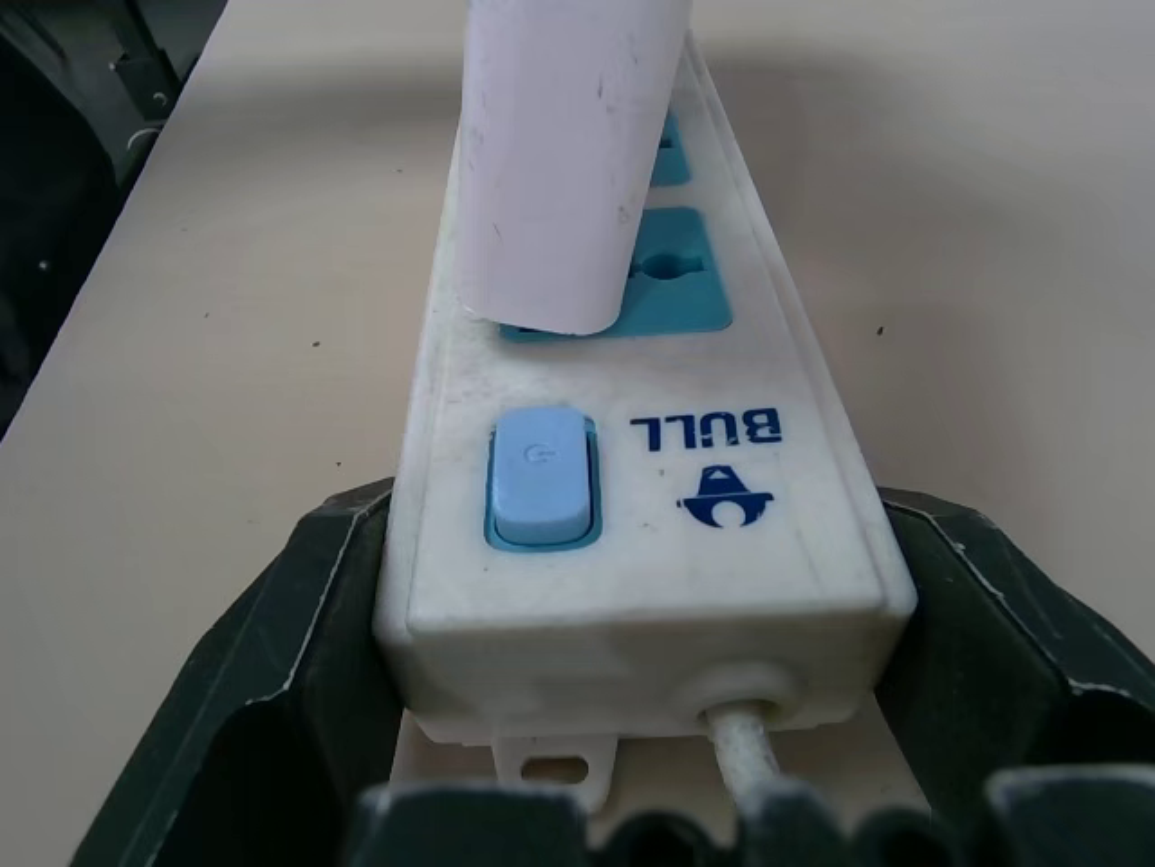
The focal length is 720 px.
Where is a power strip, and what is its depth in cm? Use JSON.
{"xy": [740, 573], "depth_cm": 7.1}
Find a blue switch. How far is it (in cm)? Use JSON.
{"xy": [538, 486], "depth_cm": 7.7}
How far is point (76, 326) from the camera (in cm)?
16.0
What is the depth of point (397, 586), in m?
0.07
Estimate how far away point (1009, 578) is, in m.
0.07
